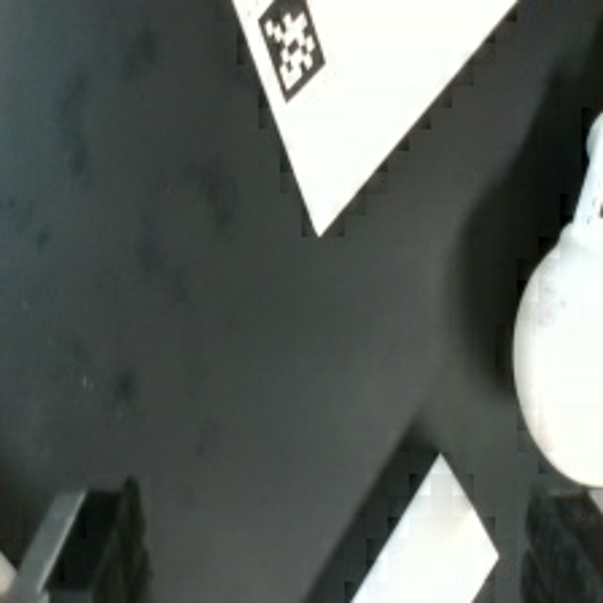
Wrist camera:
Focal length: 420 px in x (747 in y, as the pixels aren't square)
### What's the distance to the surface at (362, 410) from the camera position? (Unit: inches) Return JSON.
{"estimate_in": 8}

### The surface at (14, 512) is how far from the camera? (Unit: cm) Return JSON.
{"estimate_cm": 18}

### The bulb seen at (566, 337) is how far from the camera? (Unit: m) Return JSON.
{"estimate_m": 0.17}

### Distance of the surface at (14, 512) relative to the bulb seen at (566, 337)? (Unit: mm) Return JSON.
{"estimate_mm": 229}

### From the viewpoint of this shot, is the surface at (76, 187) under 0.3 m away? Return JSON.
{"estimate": true}

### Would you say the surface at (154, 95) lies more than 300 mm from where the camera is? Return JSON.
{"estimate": false}

